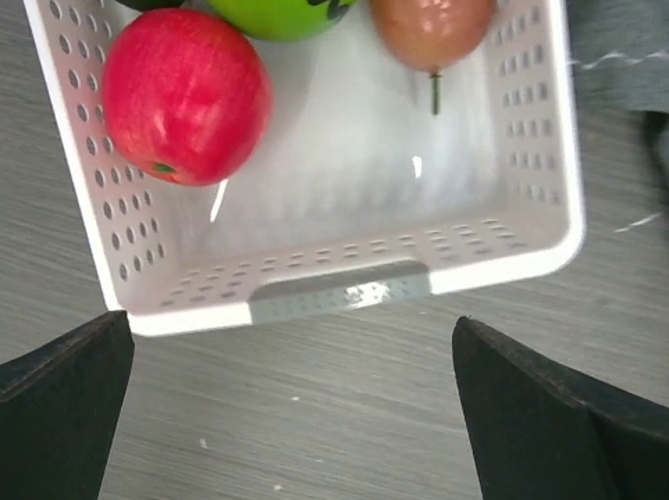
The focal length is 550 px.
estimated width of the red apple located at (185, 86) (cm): 7.3
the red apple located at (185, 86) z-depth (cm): 22.7
